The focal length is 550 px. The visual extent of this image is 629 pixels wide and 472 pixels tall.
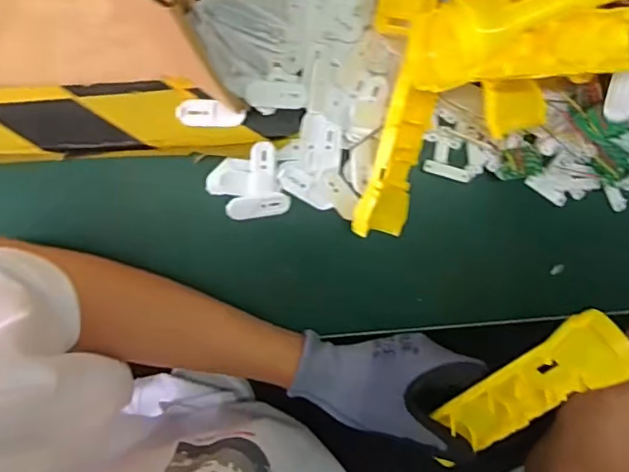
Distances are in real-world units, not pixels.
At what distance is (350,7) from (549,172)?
0.212 metres

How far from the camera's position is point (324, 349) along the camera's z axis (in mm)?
418

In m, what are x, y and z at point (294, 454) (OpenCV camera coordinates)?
(-0.016, 0.167, 0.418)

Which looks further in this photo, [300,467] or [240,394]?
[240,394]

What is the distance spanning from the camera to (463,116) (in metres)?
0.448

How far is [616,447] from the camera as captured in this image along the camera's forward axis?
1.217 ft

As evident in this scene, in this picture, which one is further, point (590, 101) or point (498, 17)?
point (590, 101)

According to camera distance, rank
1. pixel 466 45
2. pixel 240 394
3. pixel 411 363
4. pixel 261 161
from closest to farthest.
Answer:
pixel 466 45, pixel 411 363, pixel 261 161, pixel 240 394

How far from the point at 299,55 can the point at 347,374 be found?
9.60 inches

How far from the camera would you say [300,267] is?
67.2 cm

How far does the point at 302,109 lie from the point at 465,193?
0.275m

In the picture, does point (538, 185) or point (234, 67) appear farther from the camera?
point (538, 185)

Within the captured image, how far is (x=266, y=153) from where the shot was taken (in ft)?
1.428

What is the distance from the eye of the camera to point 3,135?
0.421m

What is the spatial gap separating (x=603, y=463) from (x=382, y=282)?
0.332 meters

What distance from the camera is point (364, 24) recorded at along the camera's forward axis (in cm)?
41.9

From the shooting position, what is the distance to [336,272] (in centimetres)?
67.5

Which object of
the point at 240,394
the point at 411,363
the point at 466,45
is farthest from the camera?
the point at 240,394

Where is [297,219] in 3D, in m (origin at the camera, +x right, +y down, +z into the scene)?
(-0.021, -0.021, 0.661)

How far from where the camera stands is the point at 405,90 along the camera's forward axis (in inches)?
15.40

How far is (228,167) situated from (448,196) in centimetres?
29.7

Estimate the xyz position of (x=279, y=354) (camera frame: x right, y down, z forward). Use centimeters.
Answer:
(-2.8, 9.4, 43.1)

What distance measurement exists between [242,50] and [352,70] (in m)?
0.090
